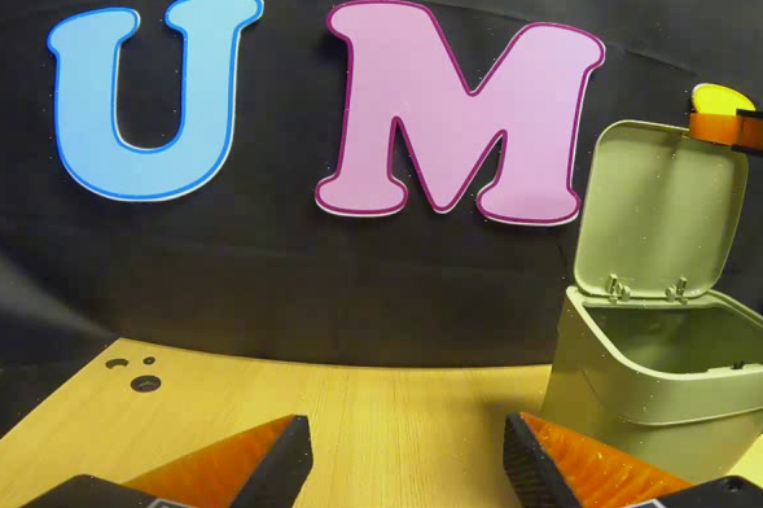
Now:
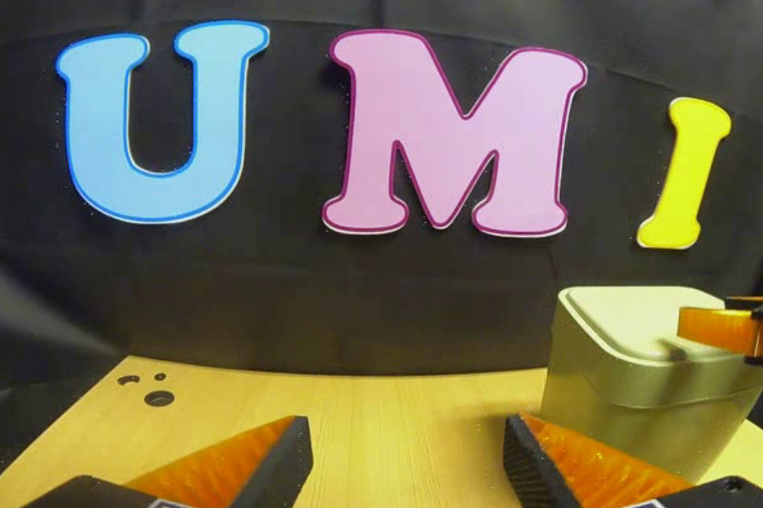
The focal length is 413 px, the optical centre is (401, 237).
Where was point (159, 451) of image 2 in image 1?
[146, 438]
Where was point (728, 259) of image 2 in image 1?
[746, 258]
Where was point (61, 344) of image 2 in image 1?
[52, 325]
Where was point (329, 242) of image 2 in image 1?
[323, 225]
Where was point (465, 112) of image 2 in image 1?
[472, 88]
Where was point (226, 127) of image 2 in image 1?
[215, 101]
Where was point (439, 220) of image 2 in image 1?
[441, 204]
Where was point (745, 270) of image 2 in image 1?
[762, 269]
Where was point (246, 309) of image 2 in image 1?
[237, 293]
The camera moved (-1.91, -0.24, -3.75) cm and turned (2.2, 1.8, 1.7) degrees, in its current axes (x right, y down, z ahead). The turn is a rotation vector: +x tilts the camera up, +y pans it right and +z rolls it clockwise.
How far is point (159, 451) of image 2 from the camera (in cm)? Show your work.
Match in image 1: (146, 438)
Lens distortion: too large to triangulate
Estimated depth ≈ 43.3 cm
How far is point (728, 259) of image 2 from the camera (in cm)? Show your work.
Match in image 1: (746, 258)
Lens distortion: too large to triangulate
Estimated depth ≈ 65.5 cm
